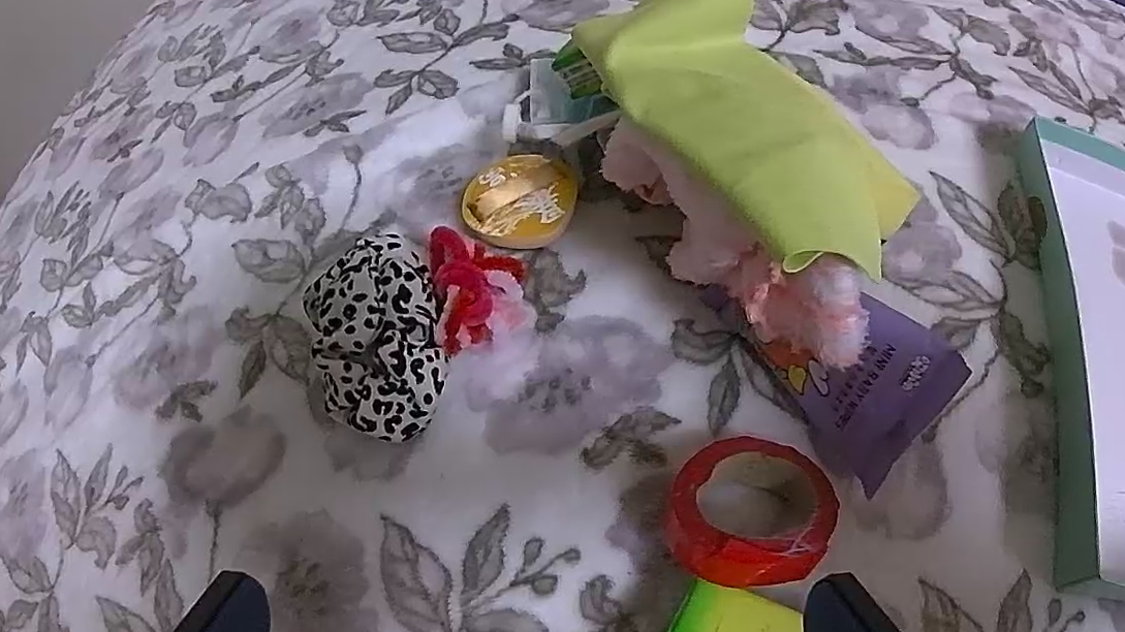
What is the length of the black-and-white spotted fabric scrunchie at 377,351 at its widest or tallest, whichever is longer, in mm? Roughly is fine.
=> 81 millimeters.
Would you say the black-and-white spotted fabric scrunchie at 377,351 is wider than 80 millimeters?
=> No.
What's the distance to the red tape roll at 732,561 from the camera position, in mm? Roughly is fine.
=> 176 millimeters.
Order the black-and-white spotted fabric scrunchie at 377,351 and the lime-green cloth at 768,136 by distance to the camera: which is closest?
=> The lime-green cloth.
